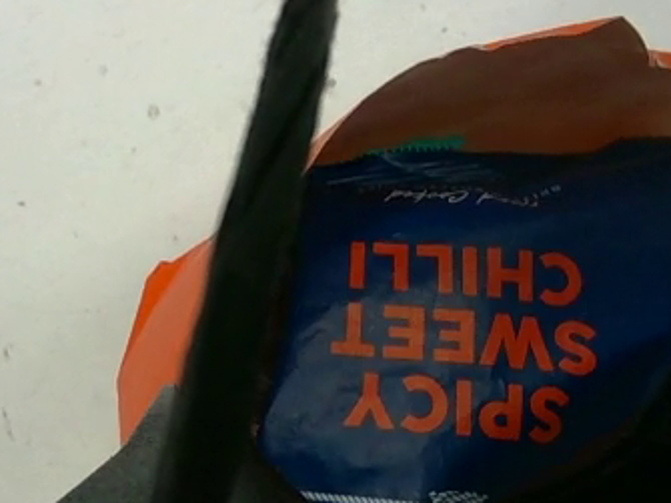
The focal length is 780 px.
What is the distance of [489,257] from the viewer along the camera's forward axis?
0.622ft

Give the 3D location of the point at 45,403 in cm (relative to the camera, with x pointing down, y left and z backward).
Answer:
(8.7, 16.5, -42.5)

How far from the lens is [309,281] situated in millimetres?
188

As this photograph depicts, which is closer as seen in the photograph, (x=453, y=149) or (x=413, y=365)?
(x=413, y=365)

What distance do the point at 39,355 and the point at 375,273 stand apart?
0.310 metres

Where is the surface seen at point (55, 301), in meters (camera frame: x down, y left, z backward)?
(0.029, 0.165, -0.442)

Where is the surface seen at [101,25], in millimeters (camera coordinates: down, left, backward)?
(-144, 150, -494)

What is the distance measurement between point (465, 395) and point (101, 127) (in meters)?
0.359

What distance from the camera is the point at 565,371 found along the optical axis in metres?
0.182

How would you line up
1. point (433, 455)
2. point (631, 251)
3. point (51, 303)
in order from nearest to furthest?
point (433, 455), point (631, 251), point (51, 303)

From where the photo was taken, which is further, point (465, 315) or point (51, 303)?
point (51, 303)

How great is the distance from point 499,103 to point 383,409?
3.04 inches

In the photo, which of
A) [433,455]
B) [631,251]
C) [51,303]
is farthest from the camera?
[51,303]

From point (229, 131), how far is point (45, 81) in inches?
5.07

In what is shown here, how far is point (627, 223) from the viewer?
197 millimetres

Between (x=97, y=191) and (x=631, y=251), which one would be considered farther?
(x=97, y=191)

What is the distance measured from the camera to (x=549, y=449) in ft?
0.579

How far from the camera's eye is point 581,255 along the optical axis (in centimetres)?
19.3

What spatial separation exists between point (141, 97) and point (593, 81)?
0.341m

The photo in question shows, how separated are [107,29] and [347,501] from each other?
1.338ft

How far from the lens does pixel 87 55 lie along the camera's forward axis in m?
0.488

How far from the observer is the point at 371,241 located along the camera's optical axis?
192 millimetres

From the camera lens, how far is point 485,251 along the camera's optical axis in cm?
19.0
